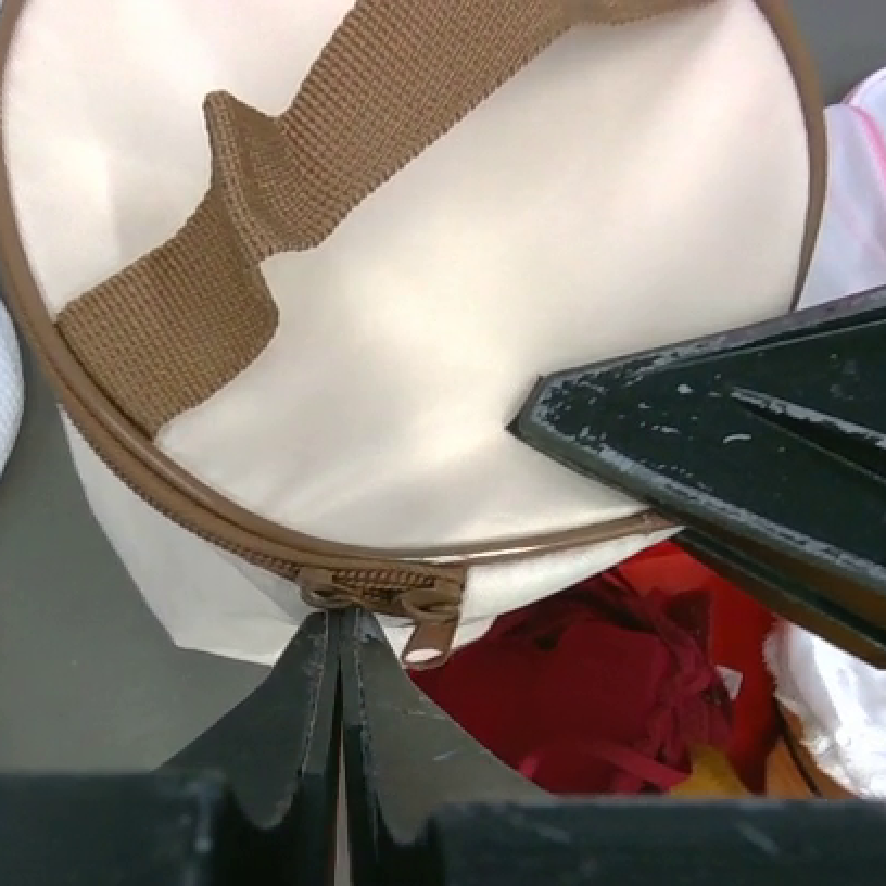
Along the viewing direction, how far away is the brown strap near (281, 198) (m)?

From the viewpoint of this photo, the brown strap near (281, 198) is 0.130 m away.

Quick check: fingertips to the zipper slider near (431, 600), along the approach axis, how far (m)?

Looking down the gripper's axis, the fingertips are behind the zipper slider near (431, 600) by 0.006 m.

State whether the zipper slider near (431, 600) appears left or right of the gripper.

Relative to my fingers, the zipper slider near (431, 600) is on my right.

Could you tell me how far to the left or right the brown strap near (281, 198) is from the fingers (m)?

The lateral offset of the brown strap near (281, 198) from the gripper fingertips is 0.010 m left.

